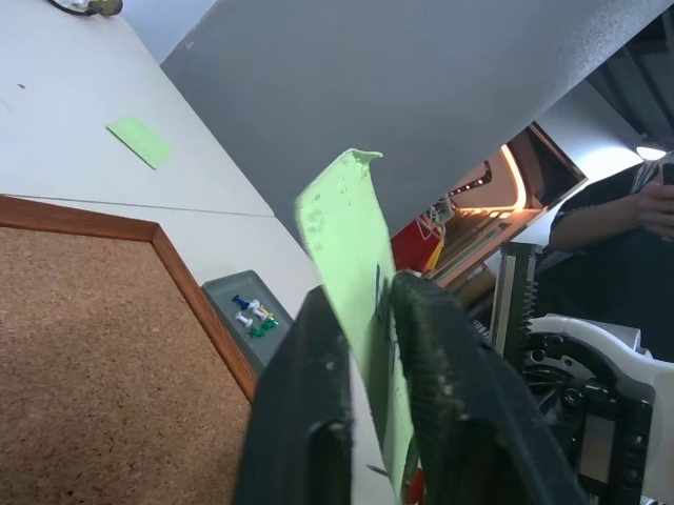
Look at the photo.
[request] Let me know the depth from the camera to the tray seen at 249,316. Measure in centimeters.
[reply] 33.6 cm
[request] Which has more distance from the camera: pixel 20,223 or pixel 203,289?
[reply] pixel 203,289
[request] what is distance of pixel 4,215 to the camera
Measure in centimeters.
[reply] 19.6 cm
